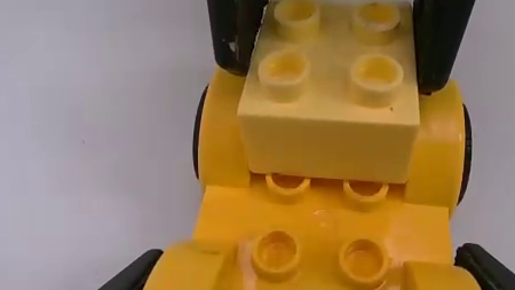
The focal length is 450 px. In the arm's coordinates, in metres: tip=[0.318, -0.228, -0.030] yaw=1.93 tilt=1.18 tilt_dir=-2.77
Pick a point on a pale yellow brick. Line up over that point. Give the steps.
Pale yellow brick: at (332, 147)
Where the gripper would land: (314, 272)
Offset right in the image ≈ 0.004 m
Offset up in the image ≈ 0.014 m
Image right, in the arm's axes = (cos(yaw), sin(yaw)) = (cos(1.93), sin(1.93)) = (-0.352, 0.936)
Image up, in the arm's axes = (-sin(yaw), cos(yaw)) = (-0.936, -0.352)
Move = offset right · image right + offset up · image up = 0.004 · (-0.352, 0.936) + 0.014 · (-0.936, -0.352) = (-0.015, -0.001) m
Target = tip + move = (0.318, -0.228) + (-0.015, -0.001) = (0.303, -0.229) m
Length of the move = √((-0.015)² + (-0.001)²) = 0.015 m
Lined up before the move (within 0.02 m)? 0.015 < 0.02, so yes
